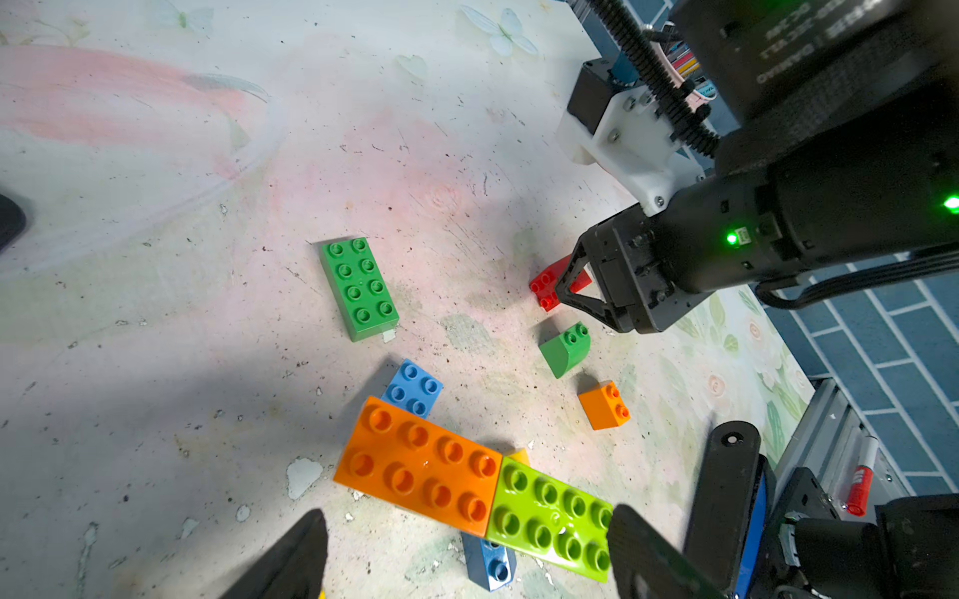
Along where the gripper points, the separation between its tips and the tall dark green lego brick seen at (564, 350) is 17 cm.
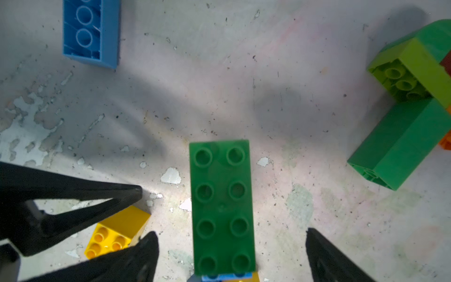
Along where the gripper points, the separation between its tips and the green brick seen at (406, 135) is 7 cm.
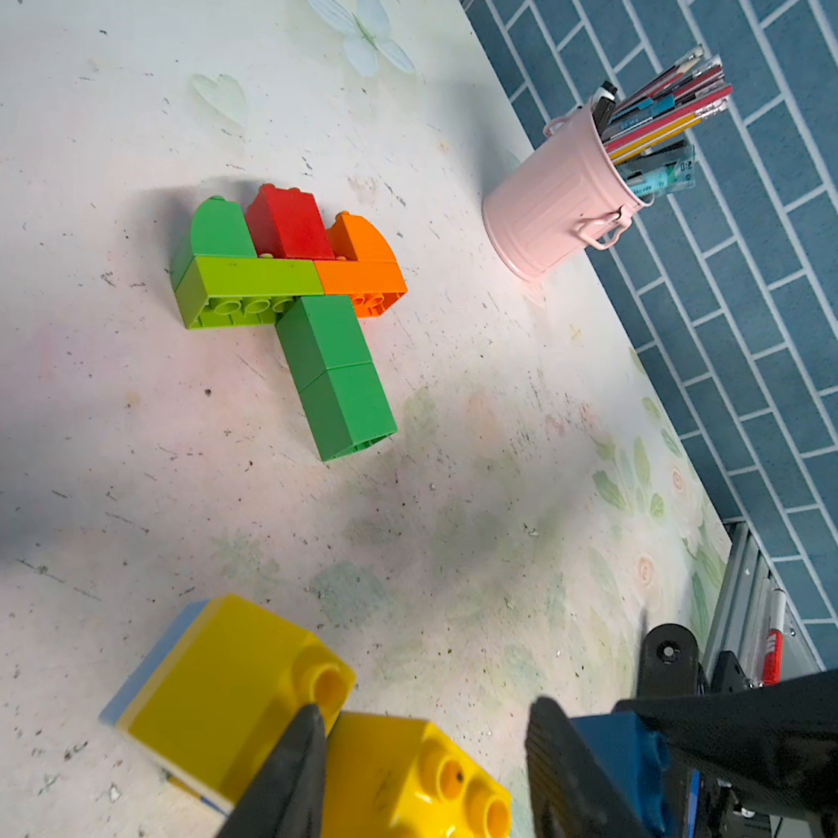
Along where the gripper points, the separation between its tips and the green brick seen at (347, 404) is 17 cm.
